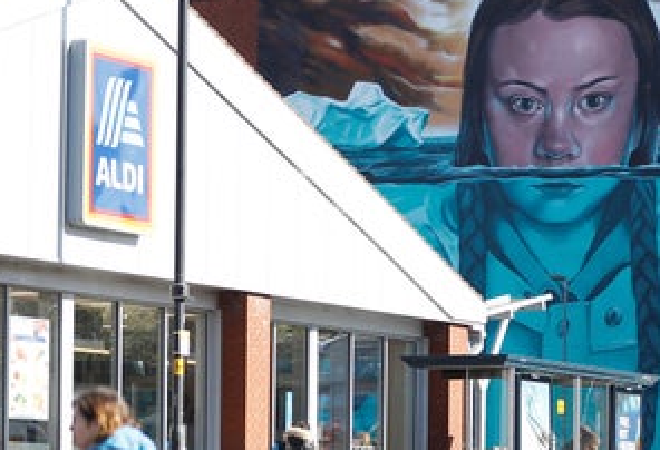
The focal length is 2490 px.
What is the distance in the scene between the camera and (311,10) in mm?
61879

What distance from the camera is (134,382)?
37383mm

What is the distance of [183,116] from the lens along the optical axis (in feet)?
108

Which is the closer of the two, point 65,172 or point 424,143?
point 65,172

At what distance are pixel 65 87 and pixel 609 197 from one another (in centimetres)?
2596

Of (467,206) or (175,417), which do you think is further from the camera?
(467,206)

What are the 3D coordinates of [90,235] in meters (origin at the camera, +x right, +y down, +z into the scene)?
(-3.37, 0.14, 34.95)

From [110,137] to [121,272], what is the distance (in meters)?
2.06

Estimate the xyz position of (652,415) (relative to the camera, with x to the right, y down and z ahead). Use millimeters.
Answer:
(7486, 4429, 57801)

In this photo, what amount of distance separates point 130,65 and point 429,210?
980 inches

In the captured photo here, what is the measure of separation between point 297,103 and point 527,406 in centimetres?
2197

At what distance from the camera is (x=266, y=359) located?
131ft

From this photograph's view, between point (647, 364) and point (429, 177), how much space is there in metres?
7.04

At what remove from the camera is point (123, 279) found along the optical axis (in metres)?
36.7

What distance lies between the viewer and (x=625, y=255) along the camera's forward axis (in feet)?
191

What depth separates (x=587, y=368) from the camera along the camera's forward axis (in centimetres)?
4234

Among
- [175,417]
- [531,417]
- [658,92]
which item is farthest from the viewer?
[658,92]

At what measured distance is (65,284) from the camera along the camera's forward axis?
35340 millimetres

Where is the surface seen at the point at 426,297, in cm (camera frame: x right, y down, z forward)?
(176, 131, 4512)

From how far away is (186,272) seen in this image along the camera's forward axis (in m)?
36.5

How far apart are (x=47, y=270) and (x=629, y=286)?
1005 inches

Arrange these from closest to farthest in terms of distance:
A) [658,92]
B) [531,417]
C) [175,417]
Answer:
[175,417] < [531,417] < [658,92]
